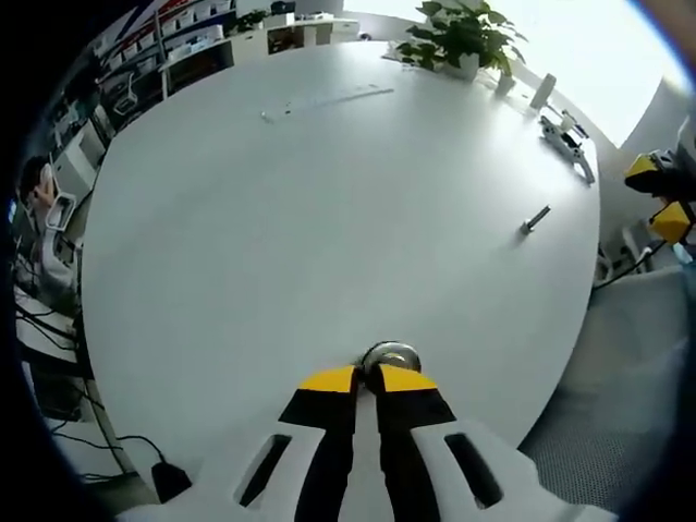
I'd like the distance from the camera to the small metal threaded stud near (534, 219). ~23.1 centimeters
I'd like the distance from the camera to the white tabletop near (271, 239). ~23.0 centimeters
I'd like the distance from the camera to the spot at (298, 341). ~18.8 centimeters
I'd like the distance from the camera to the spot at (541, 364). ~17.8 centimeters
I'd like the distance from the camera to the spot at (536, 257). ~24.0 centimeters
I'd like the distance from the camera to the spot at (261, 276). ~21.2 centimeters
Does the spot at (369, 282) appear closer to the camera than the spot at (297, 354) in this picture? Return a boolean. False
